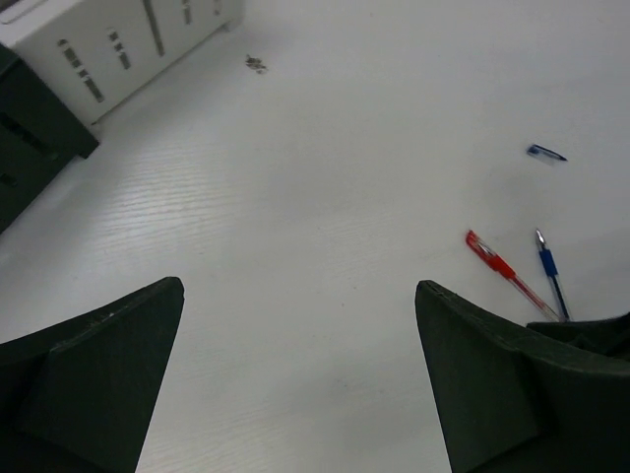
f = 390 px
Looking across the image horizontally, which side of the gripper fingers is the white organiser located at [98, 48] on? left
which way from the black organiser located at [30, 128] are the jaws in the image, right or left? right
